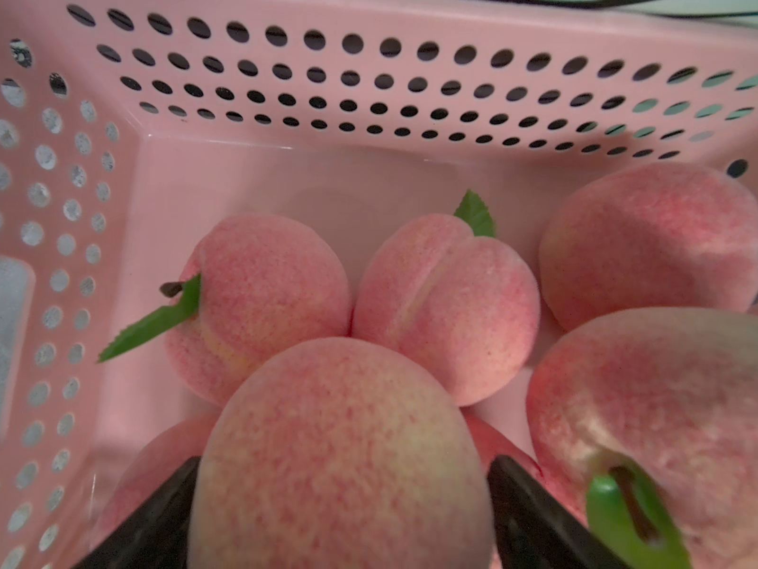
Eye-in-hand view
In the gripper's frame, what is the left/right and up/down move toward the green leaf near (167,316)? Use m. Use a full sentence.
It's 0.057 m left and 0.035 m up in the gripper's frame.
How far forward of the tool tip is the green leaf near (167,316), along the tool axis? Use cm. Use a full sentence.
The approach-axis offset between the TCP and the green leaf near (167,316) is 2.5 cm.
